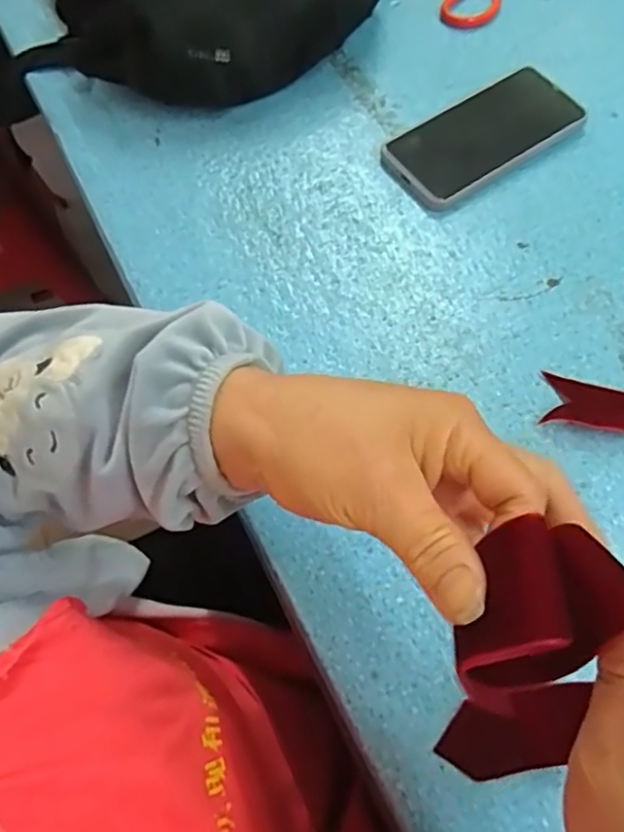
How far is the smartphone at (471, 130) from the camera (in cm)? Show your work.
Opposite edges: (405, 185), (560, 89)
Actual span across the view ≈ 14.9 cm
Span in the image = sqrt((560 - 405)^2 + (185 - 89)^2) = 182 px
Focal length ≈ 650 px
Distance = focal length * actual span / span in the image = 650 * 14.9 / 182 = 53.2 cm
